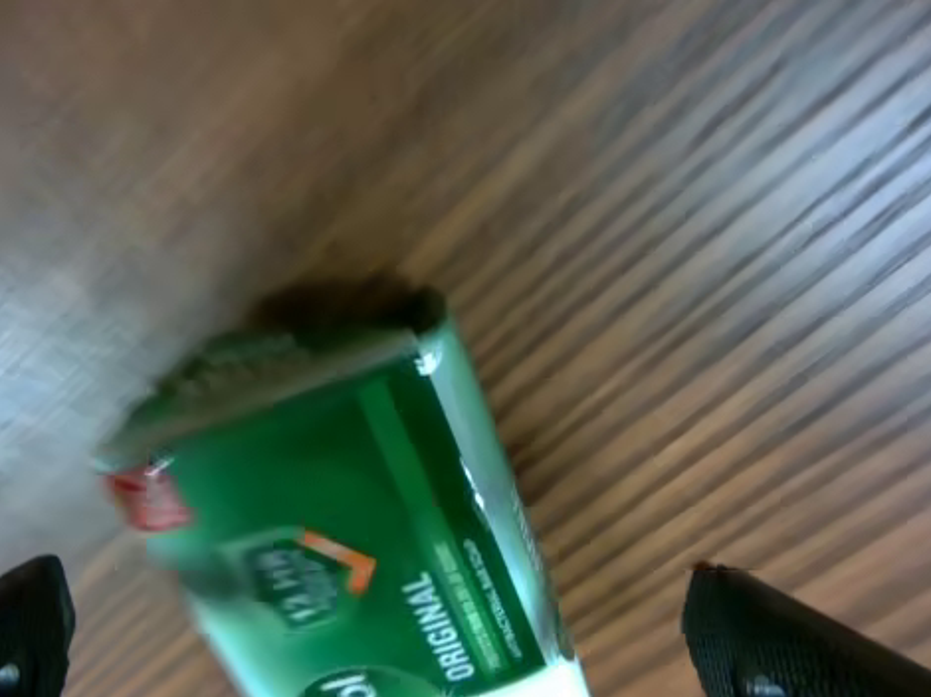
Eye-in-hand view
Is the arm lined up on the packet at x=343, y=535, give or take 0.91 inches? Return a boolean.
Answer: True
